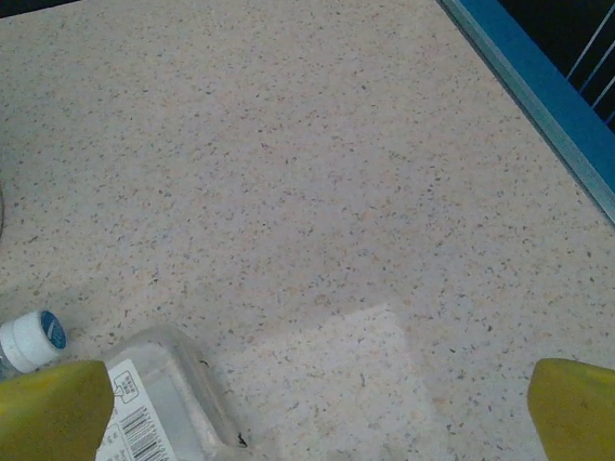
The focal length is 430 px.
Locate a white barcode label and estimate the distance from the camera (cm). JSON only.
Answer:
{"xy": [154, 416], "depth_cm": 20.1}

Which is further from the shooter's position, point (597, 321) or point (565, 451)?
point (597, 321)

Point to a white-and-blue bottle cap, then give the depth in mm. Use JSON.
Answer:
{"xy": [33, 339], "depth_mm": 230}

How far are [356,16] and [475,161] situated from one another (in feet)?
0.647

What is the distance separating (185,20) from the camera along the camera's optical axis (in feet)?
1.378

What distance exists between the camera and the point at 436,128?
0.341 m

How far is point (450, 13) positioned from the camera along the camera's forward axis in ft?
1.473

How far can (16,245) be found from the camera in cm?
30.8

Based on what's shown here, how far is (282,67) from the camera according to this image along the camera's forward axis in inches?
15.01

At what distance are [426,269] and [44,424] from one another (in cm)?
24.6

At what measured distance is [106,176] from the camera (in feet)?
1.094

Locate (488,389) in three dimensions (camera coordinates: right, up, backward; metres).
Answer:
(0.107, -0.093, -0.248)

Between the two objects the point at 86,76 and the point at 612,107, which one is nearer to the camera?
the point at 612,107

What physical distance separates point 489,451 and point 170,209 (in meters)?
0.259

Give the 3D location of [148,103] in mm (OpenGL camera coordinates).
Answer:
(-139, 111, -368)

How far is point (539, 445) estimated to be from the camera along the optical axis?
0.233m

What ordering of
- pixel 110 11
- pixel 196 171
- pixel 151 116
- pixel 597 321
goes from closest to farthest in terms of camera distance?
pixel 597 321, pixel 196 171, pixel 151 116, pixel 110 11

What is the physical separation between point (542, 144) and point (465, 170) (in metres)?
0.069

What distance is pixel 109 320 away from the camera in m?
0.279
